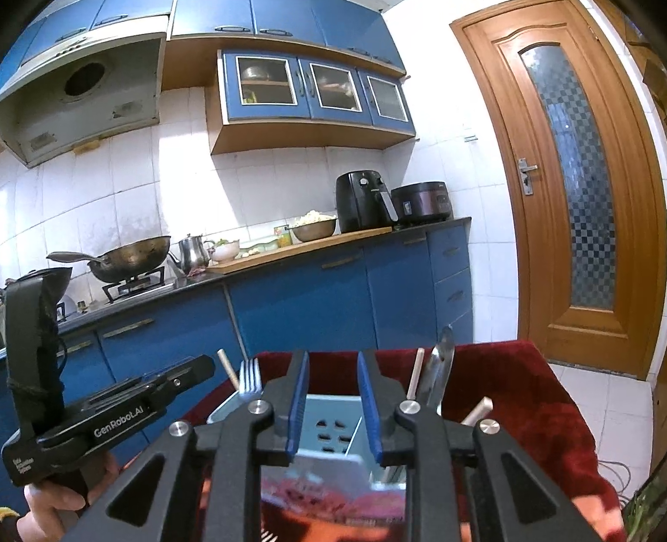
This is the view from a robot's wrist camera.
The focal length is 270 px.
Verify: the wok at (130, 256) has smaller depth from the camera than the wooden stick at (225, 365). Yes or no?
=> no
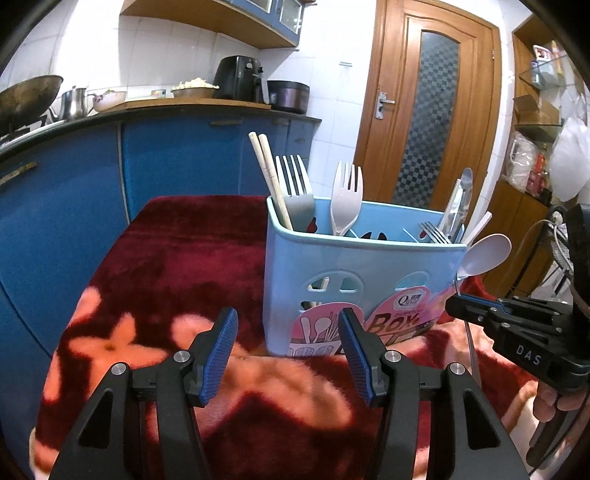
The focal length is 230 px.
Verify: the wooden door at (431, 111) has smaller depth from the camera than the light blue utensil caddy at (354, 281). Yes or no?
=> no
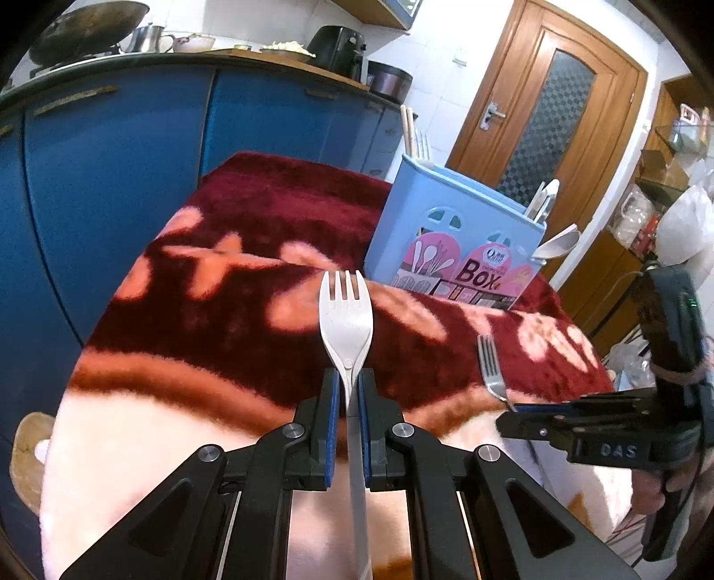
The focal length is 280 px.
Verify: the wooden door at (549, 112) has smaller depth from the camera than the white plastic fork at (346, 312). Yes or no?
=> no
